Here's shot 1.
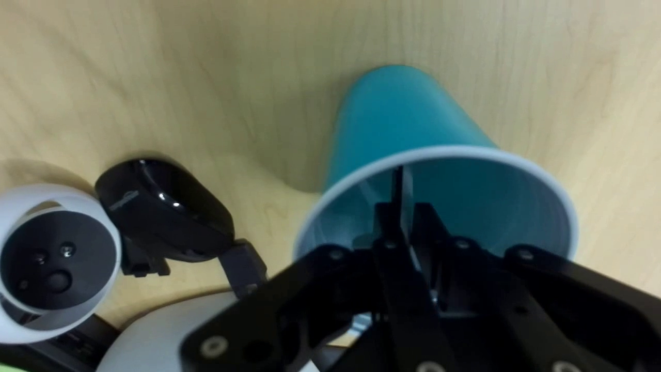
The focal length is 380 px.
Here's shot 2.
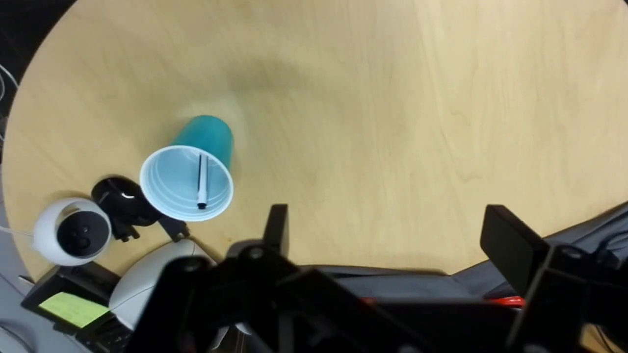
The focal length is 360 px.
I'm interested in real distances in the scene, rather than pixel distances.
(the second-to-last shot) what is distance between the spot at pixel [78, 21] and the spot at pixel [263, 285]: About 7.2 in.
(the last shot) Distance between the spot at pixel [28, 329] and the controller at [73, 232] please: approx 36.8 in
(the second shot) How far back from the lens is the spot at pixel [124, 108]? The spot at pixel [124, 108] sits about 17.9 in away.
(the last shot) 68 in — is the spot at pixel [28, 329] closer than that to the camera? Yep
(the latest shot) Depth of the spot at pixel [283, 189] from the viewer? 21.2 in.
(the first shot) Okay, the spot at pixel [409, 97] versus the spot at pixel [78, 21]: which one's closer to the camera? The spot at pixel [409, 97] is in front.
